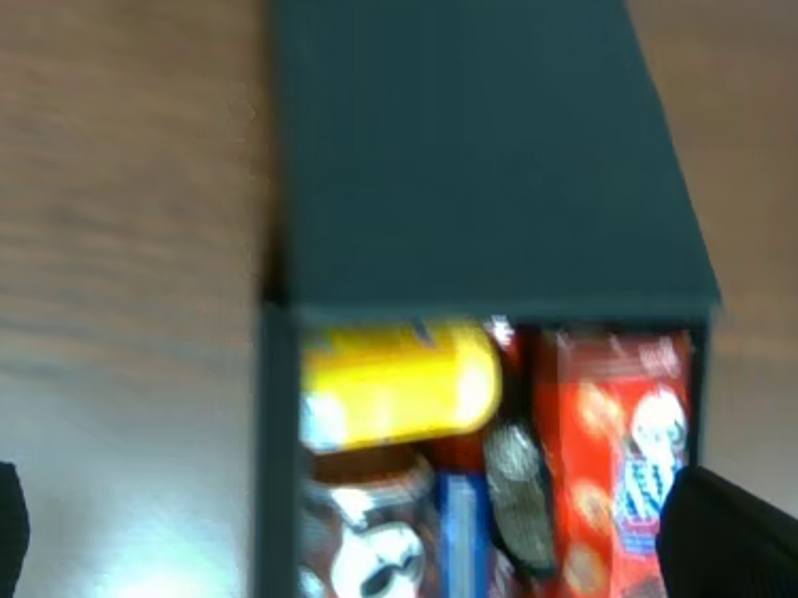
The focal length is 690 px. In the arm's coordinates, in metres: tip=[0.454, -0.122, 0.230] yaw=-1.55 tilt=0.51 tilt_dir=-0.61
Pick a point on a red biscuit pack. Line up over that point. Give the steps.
Red biscuit pack: pixel (613, 437)
Going straight down, the gripper lands at: (172, 302)
Error right in the image ~ 0.180 m
Error up in the image ~ -0.054 m
Image right, in the arm's axes = (cos(yaw), sin(yaw)) = (cos(-1.55), sin(-1.55)) = (0.021, -1.000)
Image up, in the arm's axes = (-sin(yaw), cos(yaw)) = (1.000, 0.021)
Move = error right * image right + error up * image up = 0.180 * (0.021, -1.000) + (-0.054) * (1.000, 0.021) = (-0.050, -0.181) m
Goal = tip + move = (0.454, -0.122) + (-0.050, -0.181) = (0.404, -0.303) m
Length of the move = sqrt((-0.050)**2 + (-0.181)**2) = 0.188 m
Lined up to begin with (within 0.02 m)? 0.188 >= 0.02, so no
